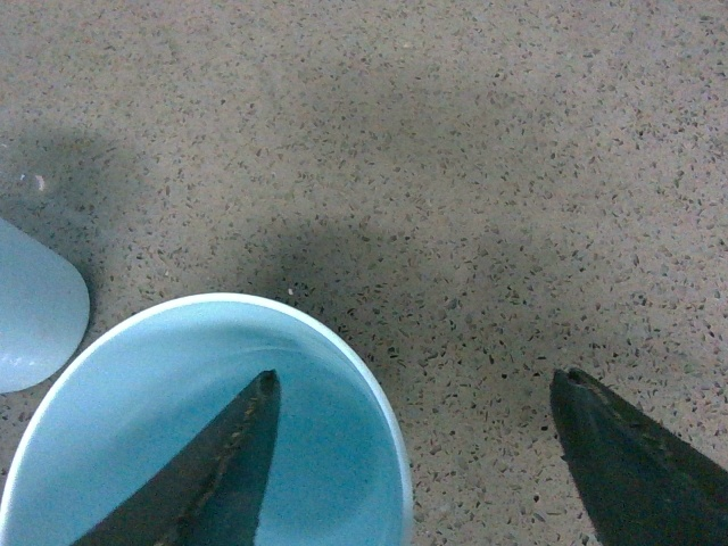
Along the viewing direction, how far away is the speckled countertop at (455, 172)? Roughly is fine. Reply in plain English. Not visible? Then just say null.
The depth is 19 centimeters.
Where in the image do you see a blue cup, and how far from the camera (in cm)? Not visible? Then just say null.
(138, 398), 12 centimeters
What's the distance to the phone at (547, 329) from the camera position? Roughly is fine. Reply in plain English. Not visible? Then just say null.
null
